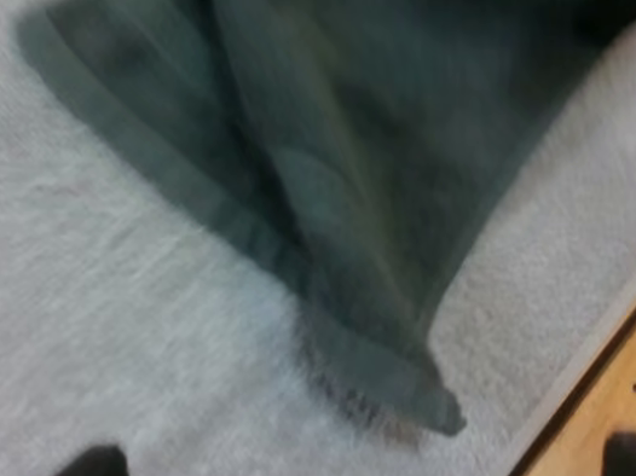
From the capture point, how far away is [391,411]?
0.309m

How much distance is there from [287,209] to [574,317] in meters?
0.141

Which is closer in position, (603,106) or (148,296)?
(148,296)

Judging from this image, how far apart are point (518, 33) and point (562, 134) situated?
0.059m

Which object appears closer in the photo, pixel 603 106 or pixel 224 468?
pixel 224 468

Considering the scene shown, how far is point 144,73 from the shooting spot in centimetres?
33.8

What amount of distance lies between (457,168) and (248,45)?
0.375 feet

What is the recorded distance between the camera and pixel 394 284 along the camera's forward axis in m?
0.320

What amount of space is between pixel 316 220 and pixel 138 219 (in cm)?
7.6

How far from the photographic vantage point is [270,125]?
0.331 meters

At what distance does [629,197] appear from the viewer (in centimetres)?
36.4

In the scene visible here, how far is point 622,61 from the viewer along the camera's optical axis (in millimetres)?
391

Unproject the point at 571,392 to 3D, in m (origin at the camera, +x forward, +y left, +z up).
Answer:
(0.334, -0.115, -0.070)

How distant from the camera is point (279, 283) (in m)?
0.317

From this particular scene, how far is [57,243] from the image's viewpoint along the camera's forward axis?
307mm

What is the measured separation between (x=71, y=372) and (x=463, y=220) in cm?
18.3

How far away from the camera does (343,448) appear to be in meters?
0.298

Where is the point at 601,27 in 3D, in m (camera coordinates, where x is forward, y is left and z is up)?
(0.382, -0.147, 0.110)

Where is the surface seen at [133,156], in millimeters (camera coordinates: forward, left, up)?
(325, 81, 36)

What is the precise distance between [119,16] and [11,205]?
0.103 metres
